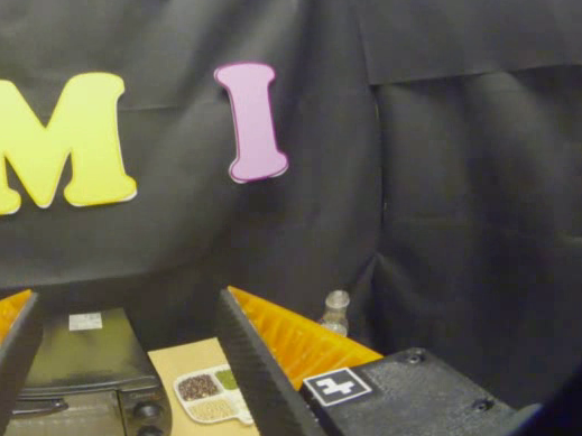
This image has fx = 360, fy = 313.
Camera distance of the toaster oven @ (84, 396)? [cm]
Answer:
31.6 cm
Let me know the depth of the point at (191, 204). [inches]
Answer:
29.6 in
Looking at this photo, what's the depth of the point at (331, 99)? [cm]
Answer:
95.9 cm
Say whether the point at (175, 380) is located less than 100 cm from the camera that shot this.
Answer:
yes
